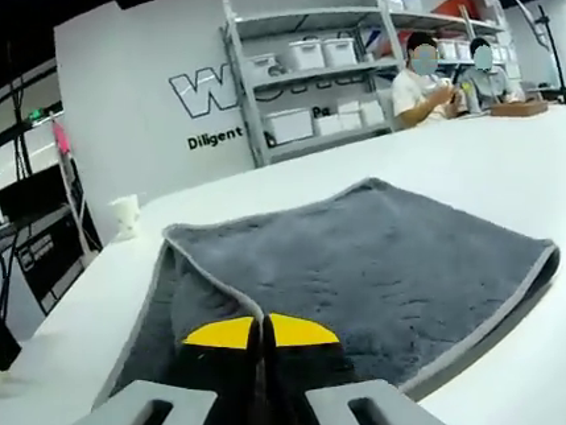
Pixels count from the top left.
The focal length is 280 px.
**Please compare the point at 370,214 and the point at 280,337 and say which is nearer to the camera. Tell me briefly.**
The point at 280,337.

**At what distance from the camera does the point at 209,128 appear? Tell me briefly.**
It's 256.6 cm away.

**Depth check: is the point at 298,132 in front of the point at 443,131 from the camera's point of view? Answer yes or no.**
no

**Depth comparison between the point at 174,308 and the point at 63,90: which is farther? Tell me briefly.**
The point at 63,90, it's more distant.

